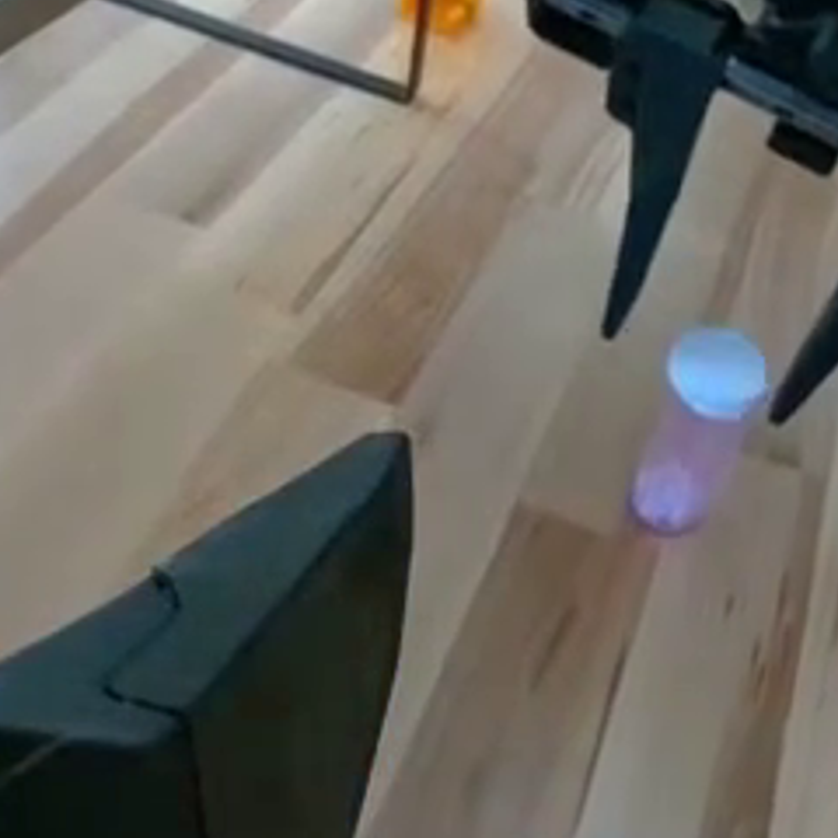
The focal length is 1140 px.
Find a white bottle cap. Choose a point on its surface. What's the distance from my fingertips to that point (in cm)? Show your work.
Where the fingertips would meet: at (682, 493), depth ~ 11.0 cm
White bottle cap: at (721, 378), depth ~ 29.1 cm
Forward = object depth - fingertip depth = 29.1 - 11.0 = 18.1 cm
Right of the fingertips ~ 2.7 cm
Down from the fingertips ~ 0.2 cm
Distance = sqrt(forward**2 + right**2 + down**2) = sqrt(18.1**2 + 2.7**2 + 0.2**2) = 18.3 cm
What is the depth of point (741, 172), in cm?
46.7
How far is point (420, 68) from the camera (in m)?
0.453
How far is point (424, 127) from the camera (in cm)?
44.9
